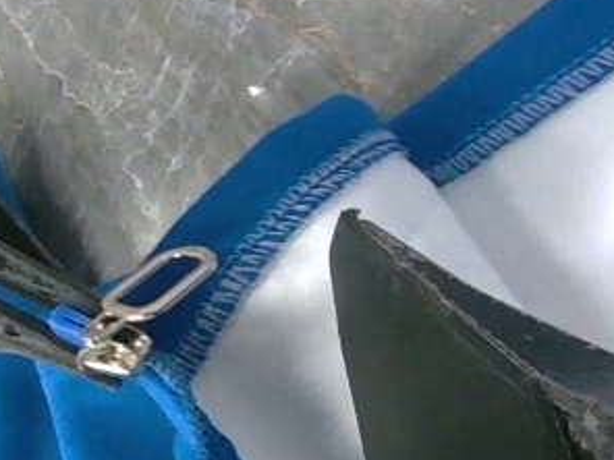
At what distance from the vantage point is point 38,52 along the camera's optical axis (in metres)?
0.365

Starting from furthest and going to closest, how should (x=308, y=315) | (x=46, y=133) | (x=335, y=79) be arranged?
(x=46, y=133), (x=335, y=79), (x=308, y=315)

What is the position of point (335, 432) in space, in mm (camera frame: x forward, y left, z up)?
(183, -4, -39)

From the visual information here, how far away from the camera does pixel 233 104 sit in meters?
0.286

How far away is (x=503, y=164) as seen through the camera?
0.223m

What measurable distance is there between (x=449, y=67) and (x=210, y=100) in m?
0.089

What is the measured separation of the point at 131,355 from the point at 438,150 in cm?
10.2

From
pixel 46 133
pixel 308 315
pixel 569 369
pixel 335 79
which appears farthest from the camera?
pixel 46 133

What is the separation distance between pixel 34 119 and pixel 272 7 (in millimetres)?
141

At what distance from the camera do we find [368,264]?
0.133m

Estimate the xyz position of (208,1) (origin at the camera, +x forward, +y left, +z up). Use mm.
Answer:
(293, 33, 76)

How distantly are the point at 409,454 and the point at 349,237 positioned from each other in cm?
3.8

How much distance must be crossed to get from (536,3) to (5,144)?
0.248 meters

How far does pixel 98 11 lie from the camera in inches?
13.20

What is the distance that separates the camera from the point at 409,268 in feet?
0.400

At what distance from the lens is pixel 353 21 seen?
25.4 cm

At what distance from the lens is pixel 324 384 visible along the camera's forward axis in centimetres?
18.4

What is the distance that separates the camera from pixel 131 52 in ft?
1.052

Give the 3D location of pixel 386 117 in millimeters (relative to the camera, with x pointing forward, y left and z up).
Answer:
(247, -20, 31)

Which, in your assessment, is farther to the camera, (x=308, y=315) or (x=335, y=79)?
(x=335, y=79)

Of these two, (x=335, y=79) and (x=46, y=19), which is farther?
(x=46, y=19)

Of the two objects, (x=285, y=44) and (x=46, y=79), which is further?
(x=46, y=79)
